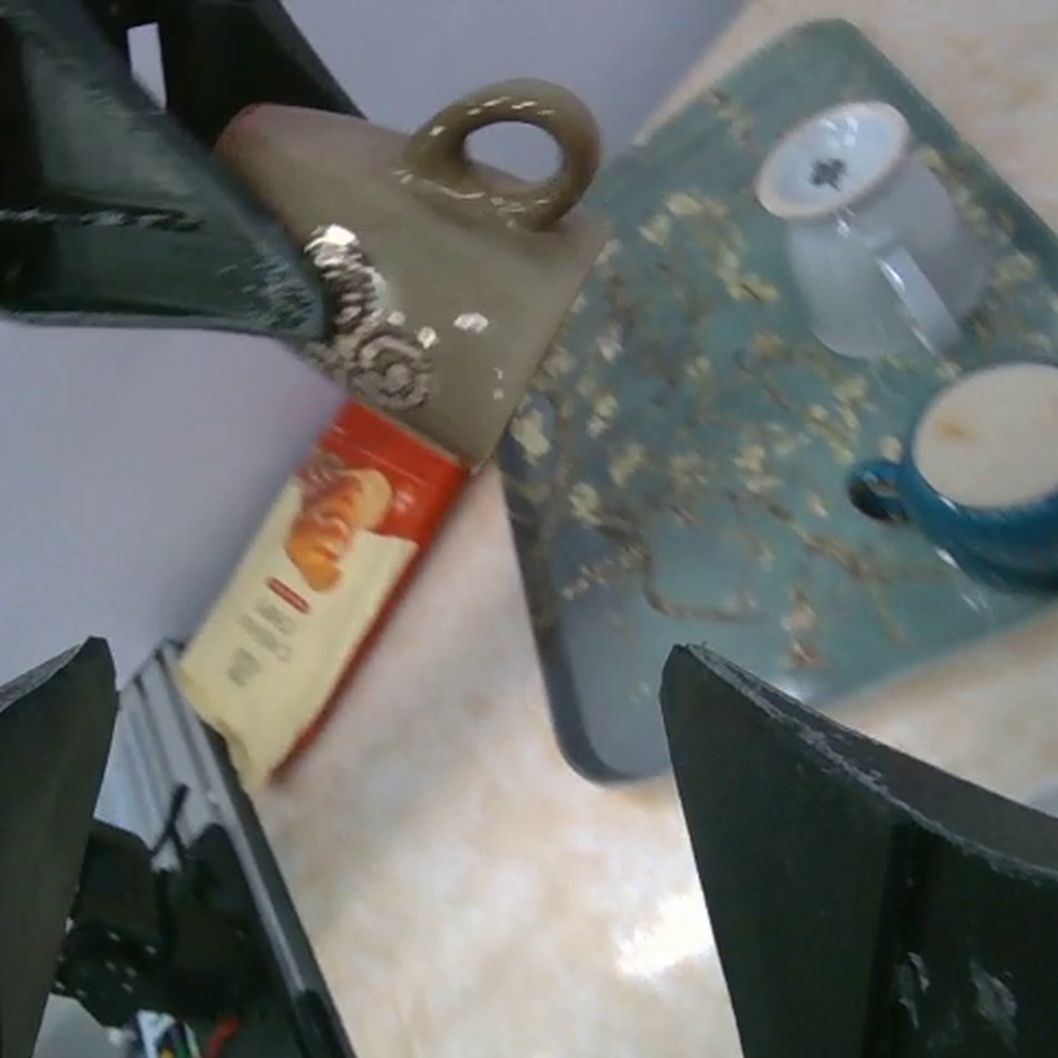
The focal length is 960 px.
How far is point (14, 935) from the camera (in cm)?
10.9
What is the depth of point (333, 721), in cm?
63.2
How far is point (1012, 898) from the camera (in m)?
0.065
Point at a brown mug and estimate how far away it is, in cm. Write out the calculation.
Location: (450, 247)
Edge pixels: (406, 135), (436, 444)
Span in the image = √((436 - 406)² + (444 - 135)²) = 310 px
Real span ≈ 6.5 cm
Distance from the camera = focal length · real span / span in the image = 960 · 6.5 / 310 = 20.1 cm
